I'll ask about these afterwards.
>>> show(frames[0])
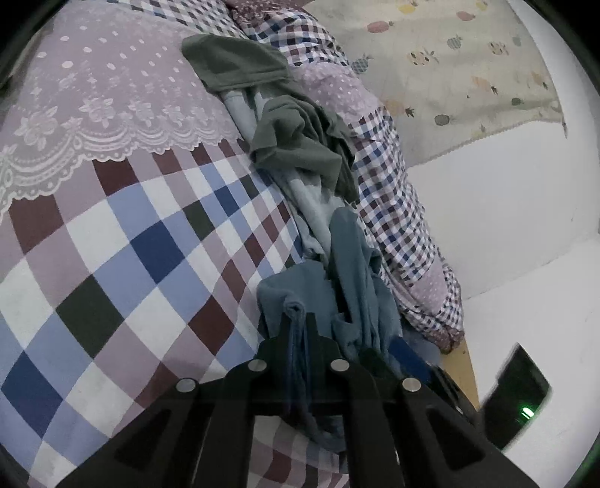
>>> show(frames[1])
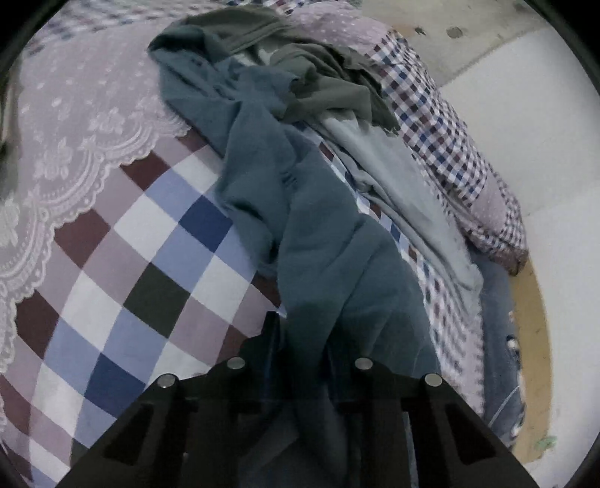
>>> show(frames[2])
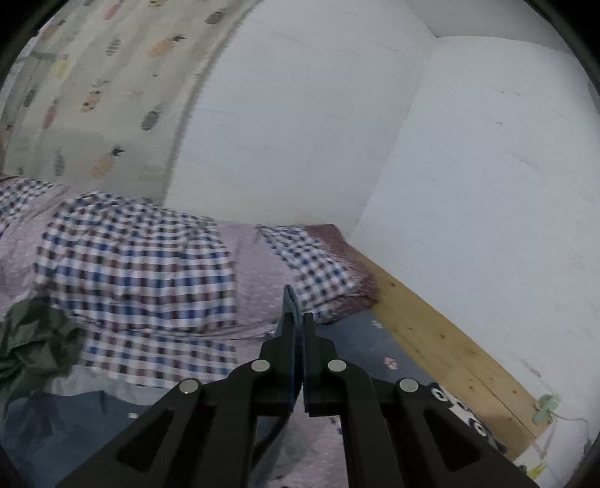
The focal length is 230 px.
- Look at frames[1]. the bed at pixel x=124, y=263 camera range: 3.2 inches
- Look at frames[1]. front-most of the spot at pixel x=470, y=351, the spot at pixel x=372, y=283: the spot at pixel x=372, y=283
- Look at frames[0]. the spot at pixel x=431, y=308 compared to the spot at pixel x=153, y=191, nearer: the spot at pixel x=153, y=191
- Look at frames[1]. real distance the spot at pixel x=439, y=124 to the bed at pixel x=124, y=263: 31.5 inches
